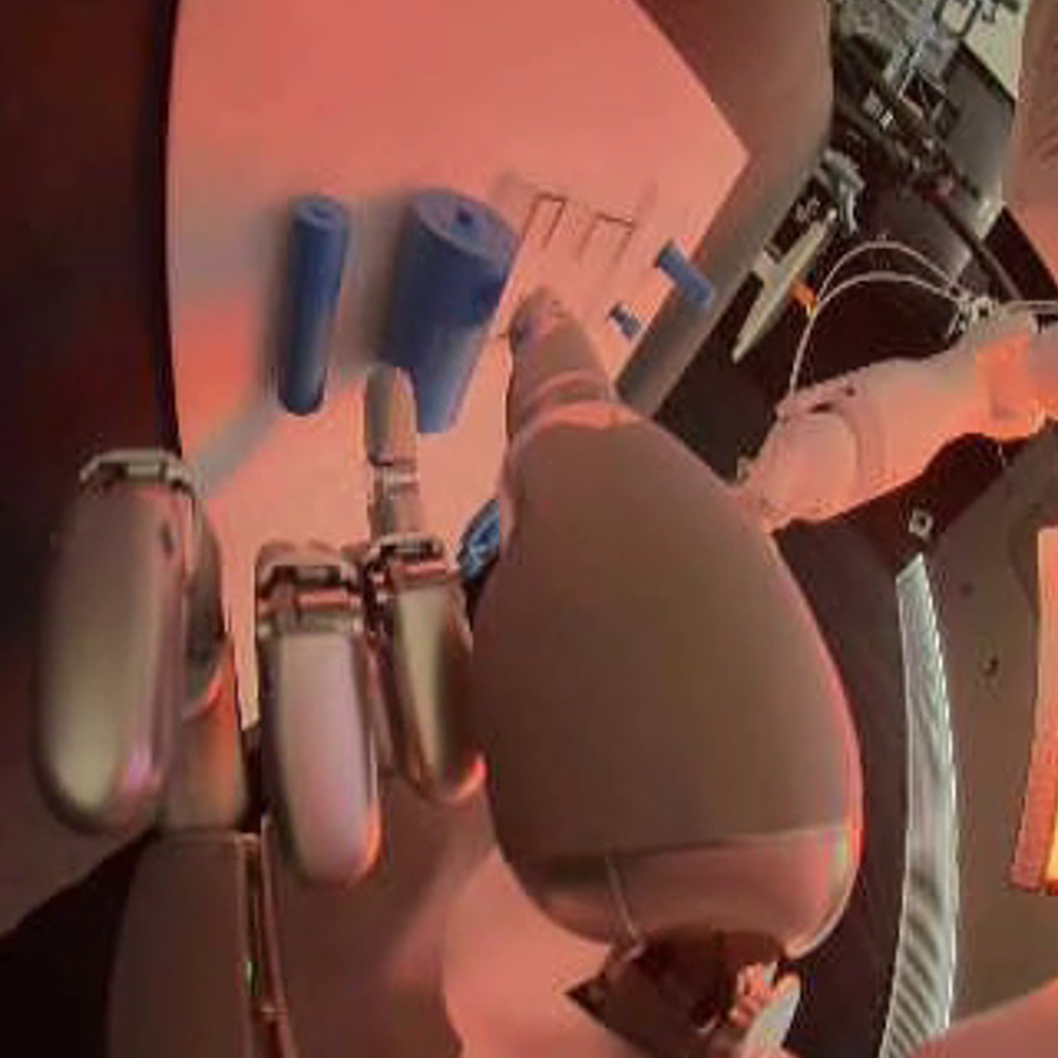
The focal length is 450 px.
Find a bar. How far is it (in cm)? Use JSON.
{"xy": [312, 299], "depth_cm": 10.0}
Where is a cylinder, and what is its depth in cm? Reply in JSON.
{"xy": [441, 292], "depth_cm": 12.0}
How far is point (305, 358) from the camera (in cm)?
11.1
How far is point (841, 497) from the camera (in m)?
0.39
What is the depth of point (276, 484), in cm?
15.6
